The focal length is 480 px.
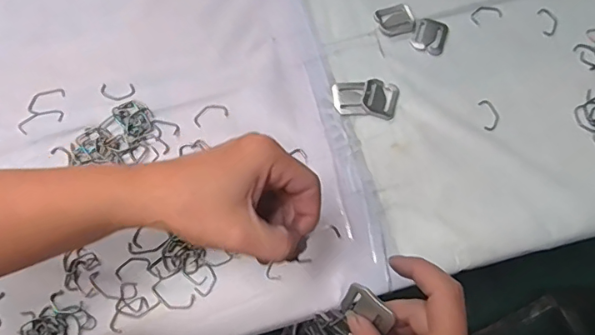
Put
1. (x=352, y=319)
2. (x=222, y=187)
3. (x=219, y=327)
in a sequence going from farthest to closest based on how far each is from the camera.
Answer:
(x=219, y=327), (x=352, y=319), (x=222, y=187)

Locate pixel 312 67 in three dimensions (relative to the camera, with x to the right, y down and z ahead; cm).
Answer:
(1.6, -10.4, 50.2)

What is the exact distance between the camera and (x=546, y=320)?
3.498 ft

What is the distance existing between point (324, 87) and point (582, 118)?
10.23 inches

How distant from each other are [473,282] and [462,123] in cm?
74.8

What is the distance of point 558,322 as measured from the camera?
1.060 metres

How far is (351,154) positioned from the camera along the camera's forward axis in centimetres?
47.4

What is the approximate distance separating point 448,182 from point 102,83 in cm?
36.5

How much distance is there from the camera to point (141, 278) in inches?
17.14

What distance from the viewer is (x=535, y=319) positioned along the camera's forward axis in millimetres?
1063

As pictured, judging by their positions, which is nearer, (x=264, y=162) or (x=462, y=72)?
(x=264, y=162)

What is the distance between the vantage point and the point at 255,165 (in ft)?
0.915

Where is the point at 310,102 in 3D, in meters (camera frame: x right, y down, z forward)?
(0.013, -0.066, 0.489)

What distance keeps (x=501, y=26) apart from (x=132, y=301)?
0.466m

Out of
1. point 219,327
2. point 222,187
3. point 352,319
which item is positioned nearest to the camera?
point 222,187

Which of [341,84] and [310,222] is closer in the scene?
[310,222]

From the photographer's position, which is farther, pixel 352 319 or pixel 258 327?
pixel 258 327

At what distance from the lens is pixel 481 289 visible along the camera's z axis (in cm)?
111.2

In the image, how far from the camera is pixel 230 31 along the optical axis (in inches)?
20.34

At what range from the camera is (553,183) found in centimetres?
46.0

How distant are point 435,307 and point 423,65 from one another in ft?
1.034

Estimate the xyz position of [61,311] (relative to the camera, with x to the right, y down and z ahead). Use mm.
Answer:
(-213, 129, 425)

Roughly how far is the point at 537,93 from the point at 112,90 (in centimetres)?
43.8
